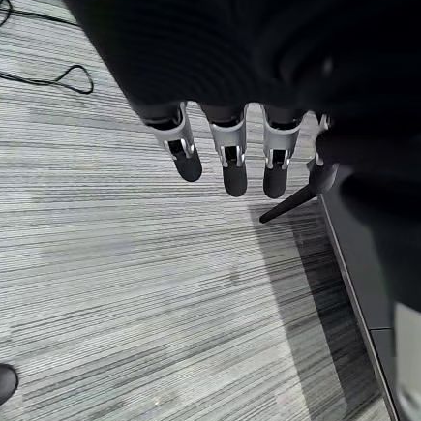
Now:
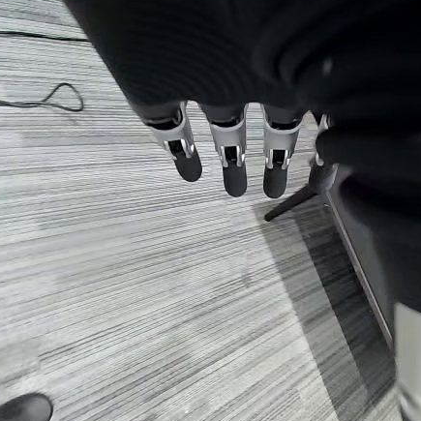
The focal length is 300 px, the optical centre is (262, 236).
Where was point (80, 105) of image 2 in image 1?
[91, 89]
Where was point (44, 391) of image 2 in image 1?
[11, 363]
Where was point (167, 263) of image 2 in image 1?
[156, 251]
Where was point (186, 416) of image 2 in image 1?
[155, 408]
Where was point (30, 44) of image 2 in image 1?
[50, 27]
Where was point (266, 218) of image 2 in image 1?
[261, 219]
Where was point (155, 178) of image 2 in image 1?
[154, 167]
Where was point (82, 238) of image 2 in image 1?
[74, 216]
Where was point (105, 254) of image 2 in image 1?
[95, 234]
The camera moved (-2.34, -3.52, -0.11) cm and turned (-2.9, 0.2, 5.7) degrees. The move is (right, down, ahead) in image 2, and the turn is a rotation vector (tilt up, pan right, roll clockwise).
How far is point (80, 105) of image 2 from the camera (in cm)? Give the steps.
Same point in image 1: (91, 89)
Lens distortion: small
Corrected for the turn = (91, 89) rotated by (2.9, -0.2, -5.7) degrees = (70, 88)
Disparity in y = 88 - 105 = -17 px
Pixels from centre = 88 - 236 = -148 px
Depth = (focal length * move down - pixels from centre * move ahead) / disparity = (300 * (-3.52) - (-148) * (-0.11)) / (-17) = (-1056 - 16.28) / (-17) = -1072.28 / (-17) = 63.1 cm
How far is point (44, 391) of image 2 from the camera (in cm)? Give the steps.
Same point in image 1: (11, 363)
Lens distortion: small
Corrected for the turn = (11, 363) rotated by (2.9, -0.2, -5.7) degrees = (28, 369)
Disparity in y = 369 - 391 = -22 px
Pixels from centre = 369 - 236 = 133 px
Depth = (focal length * move down - pixels from centre * move ahead) / disparity = (300 * (-3.52) - 133 * (-0.11)) / (-22) = (-1056 - (-14.63)) / (-22) = -1041.37 / (-22) = 47.3 cm
